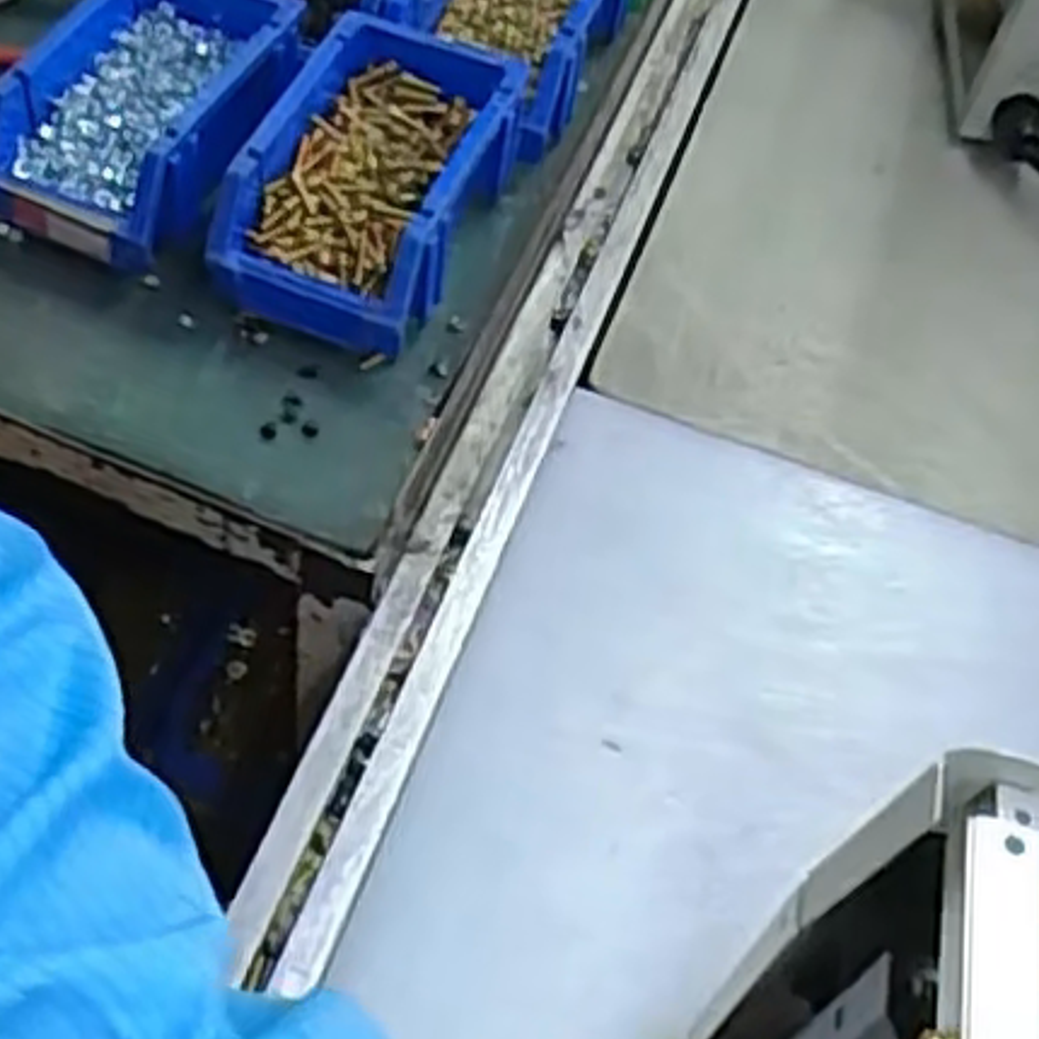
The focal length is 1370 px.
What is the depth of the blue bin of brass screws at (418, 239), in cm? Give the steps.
Edge pixels: (443, 41), (280, 329)
Real size ~ 16.3 cm
Size in the image = sqrt((443 - 280)**2 + (329 - 41)**2) = 331 px
Depth = focal length * real size / size in the image = 1370 * 16.3 / 331 = 67.5 cm
